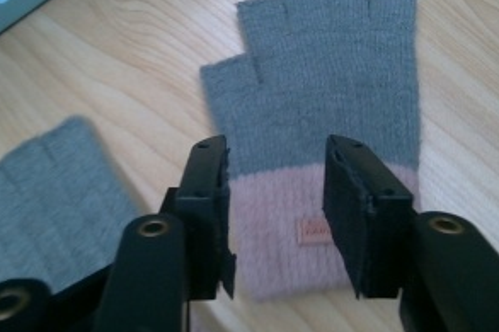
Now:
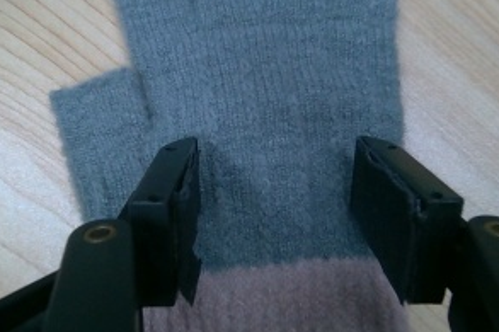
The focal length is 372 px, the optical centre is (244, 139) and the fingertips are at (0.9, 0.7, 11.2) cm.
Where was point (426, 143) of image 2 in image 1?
[434, 107]
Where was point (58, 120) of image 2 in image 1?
[204, 83]
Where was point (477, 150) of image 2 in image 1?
[469, 114]
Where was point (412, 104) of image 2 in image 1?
[425, 84]
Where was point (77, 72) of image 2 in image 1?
[211, 58]
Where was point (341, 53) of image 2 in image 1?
[379, 50]
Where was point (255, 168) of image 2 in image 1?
[326, 109]
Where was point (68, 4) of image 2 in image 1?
[207, 19]
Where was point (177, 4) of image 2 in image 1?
[278, 19]
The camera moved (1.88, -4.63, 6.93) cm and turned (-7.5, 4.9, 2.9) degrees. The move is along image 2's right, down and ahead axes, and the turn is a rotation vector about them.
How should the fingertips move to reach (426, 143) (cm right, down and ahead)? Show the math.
In image 1: (434, 107)
Lens distortion: small
Corrected for the turn = (434, 107) rotated by (7.5, -4.9, -2.9) degrees = (396, 51)
Parallax in y = 51 − 143 = -92 px
Pixels from centre = 51 − 139 = -88 px
Depth = (focal length × move down − pixels from centre × move ahead) ÷ parallax = (372 × (-4.63) − (-88) × 6.93) ÷ (-92) = (-1722.36 − (-609.84)) ÷ (-92) = -1112.52 ÷ (-92) = 12.1 cm
Right of the camera = (x − centre x) × depth ÷ focal length = (426 − 244) × 12.1 ÷ 372 = 5.9 cm
Down from the camera = (y − centre y) × depth ÷ focal length = (143 − 139) × 12.1 ÷ 372 = 0.1 cm
From the fingertips = (right, down, depth) − fingertips = (5.9, 0.1, 12.1) − (0.9, 0.7, 11.2) = (5.0, -0.6, 0.9) cm
Would the fingertips close on that exact spot? no
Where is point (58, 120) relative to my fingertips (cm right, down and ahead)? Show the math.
In image 1: (204, 83)
Lens distortion: small
Corrected for the turn = (204, 83) rotated by (7.5, -4.9, -2.9) degrees = (166, 34)
Parallax in x = 166 − 58 = 108 px
Pixels from centre = 166 − 244 = -78 px
Depth = (focal length × move right − pixels from centre × move ahead) ÷ parallax = (372 × 1.88 − (-78) × 6.93) ÷ 108 = (699.36 − (-540.54)) ÷ 108 = 1239.9 ÷ 108 = 11.5 cm
Right of the camera = (x − centre x) × depth ÷ focal length = (58 − 244) × 11.5 ÷ 372 = -5.8 cm
Down from the camera = (y − centre y) × depth ÷ focal length = (120 − 139) × 11.5 ÷ 372 = -0.6 cm
From the fingertips = (right, down, depth) − fingertips = (-5.8, -0.6, 11.5) − (0.9, 0.7, 11.2) = (-6.7, -1.3, 0.3) cm
Would the fingertips close on that exact spot? no
